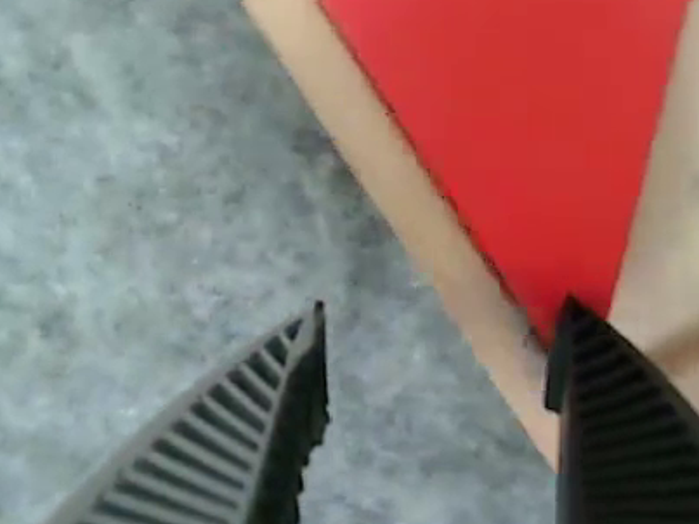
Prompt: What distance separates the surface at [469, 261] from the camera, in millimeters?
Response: About 129 millimeters from the camera.

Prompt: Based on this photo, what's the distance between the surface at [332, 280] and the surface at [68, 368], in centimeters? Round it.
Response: Somewhere around 6 centimeters.

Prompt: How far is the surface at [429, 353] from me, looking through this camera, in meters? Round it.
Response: Somewhere near 0.14 meters.

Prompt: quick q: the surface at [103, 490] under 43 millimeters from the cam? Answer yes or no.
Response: No.

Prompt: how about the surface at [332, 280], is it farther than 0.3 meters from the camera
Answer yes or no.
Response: No.

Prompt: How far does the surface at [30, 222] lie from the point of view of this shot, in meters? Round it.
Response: I'd estimate 0.15 meters.

